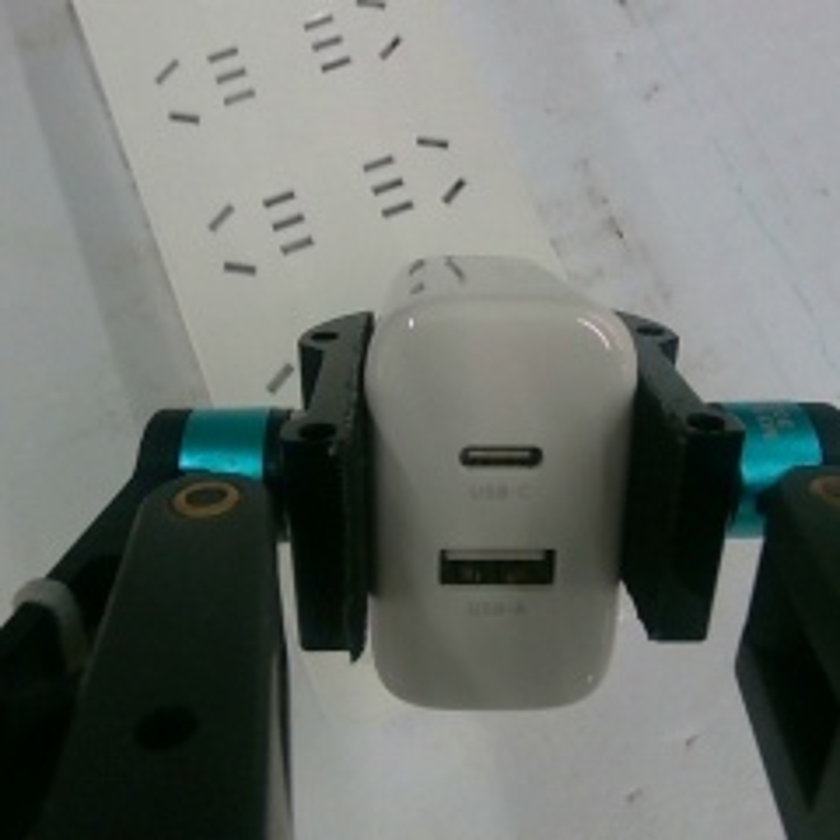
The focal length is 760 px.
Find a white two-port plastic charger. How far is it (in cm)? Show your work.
Pixel: (484, 474)
Edges: (376, 483), (624, 483)
Span in the image = 624 - 376 = 248 px
Real span ≈ 3.1 cm
Depth = focal length × real span / span in the image = 760 × 3.1 / 248 = 9.5 cm
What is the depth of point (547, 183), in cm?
21.1
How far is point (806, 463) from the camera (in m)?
0.087
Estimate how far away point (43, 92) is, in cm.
21.5
